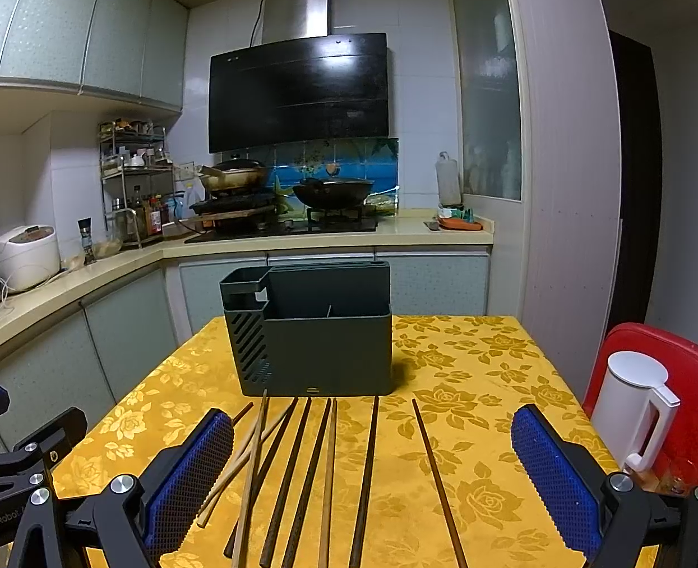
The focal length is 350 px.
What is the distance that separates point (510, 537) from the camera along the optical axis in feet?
0.676

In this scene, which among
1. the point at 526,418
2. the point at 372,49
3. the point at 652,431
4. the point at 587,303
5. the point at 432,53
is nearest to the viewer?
the point at 526,418

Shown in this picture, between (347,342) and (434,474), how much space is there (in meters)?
0.188

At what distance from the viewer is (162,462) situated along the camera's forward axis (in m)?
0.075

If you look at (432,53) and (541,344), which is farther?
(432,53)

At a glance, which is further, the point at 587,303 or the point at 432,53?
the point at 432,53

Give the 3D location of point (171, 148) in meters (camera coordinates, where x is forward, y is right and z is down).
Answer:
(1.607, -0.971, -0.754)

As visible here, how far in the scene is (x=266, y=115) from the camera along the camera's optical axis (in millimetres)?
1420

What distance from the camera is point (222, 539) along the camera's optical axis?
22.5cm

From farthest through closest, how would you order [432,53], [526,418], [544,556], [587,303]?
1. [432,53]
2. [587,303]
3. [544,556]
4. [526,418]

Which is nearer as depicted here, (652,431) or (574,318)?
(652,431)

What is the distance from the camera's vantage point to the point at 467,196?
4.606 feet

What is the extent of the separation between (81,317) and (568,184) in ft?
4.483

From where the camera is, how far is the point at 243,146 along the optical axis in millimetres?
1471

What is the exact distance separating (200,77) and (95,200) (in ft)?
2.787

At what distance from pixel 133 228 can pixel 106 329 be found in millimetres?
583

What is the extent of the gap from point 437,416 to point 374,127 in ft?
4.346

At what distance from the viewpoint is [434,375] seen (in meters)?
0.474

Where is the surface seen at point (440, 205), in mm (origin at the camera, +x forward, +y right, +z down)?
(1512, 413, -362)

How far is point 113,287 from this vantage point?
2.999 feet

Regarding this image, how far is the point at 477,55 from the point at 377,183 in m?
0.761

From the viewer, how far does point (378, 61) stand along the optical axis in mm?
1309

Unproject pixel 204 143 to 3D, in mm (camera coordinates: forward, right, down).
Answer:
(1598, -757, -742)
